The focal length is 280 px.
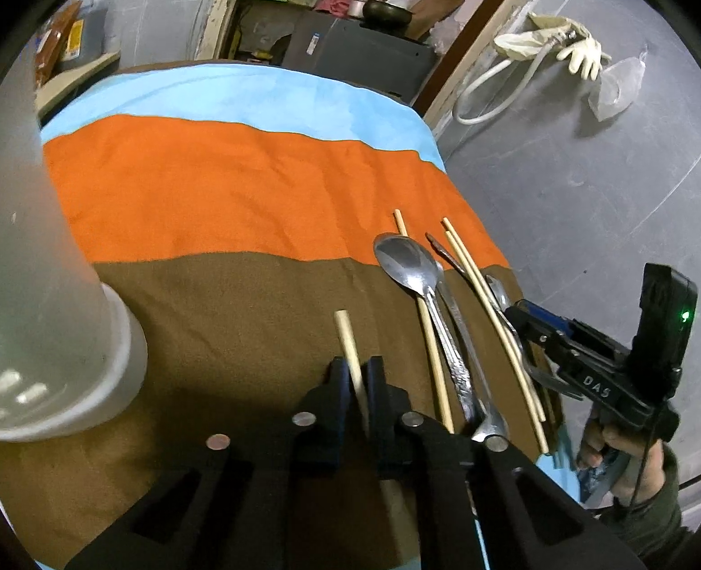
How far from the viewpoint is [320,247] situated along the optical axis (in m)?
0.16

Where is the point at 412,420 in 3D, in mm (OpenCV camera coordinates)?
(20, 43, 79)

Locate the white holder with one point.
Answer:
[51, 305]

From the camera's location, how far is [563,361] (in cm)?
14.4

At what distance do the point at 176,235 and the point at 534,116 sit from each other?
89.3 cm

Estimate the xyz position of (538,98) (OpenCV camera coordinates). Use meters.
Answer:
(0.544, -0.555, 0.528)

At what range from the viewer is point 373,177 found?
0.23 metres

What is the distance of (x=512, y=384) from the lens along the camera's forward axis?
0.16 metres

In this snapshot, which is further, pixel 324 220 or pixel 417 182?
pixel 417 182

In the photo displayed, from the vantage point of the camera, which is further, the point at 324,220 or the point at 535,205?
the point at 535,205

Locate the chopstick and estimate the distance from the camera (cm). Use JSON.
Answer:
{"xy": [349, 340], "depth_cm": 12.7}

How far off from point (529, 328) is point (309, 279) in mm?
161

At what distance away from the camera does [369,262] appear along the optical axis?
6.71 inches

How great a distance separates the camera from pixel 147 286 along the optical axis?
0.356 feet

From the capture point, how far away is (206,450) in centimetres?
5.9

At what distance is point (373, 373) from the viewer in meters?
0.11

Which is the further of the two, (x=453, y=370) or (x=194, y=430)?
(x=453, y=370)

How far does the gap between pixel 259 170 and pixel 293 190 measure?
0.103 feet

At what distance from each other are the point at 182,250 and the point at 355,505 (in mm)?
146
